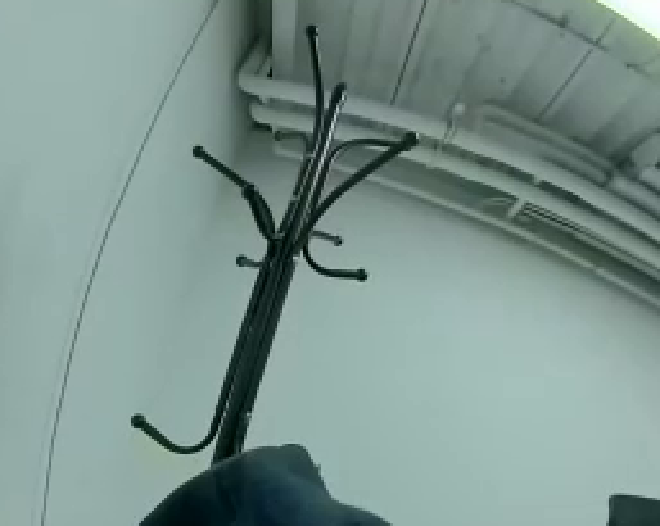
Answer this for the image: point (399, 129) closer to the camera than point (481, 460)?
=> no
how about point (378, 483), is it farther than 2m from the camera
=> no
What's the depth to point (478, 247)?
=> 2.08m
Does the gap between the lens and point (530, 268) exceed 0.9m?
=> yes
